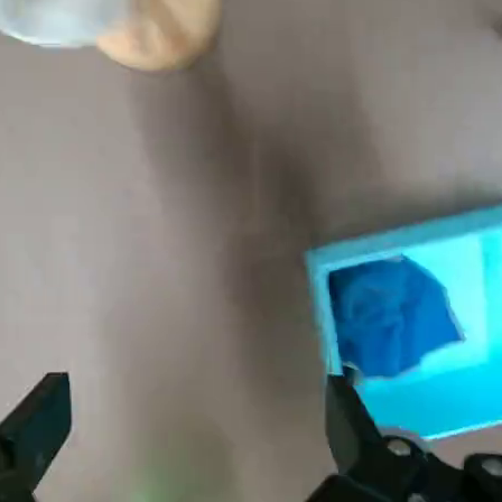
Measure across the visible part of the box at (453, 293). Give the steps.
Physical size ≈ 26.3 cm
Opposite edges: (437, 219), (483, 426)
Size in the image = √((483 - 437)² + (426 - 219)²) = 212 px
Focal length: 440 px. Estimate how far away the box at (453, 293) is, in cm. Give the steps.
Depth = focal length × physical size / size in the image = 440 × 26.3 / 212 = 54.6 cm
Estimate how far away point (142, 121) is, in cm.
51.4
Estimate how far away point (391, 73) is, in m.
0.518
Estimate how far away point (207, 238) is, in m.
0.549
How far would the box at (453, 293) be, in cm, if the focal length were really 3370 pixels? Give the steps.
Depth = focal length × physical size / size in the image = 3370 × 26.3 / 212 = 418.1 cm
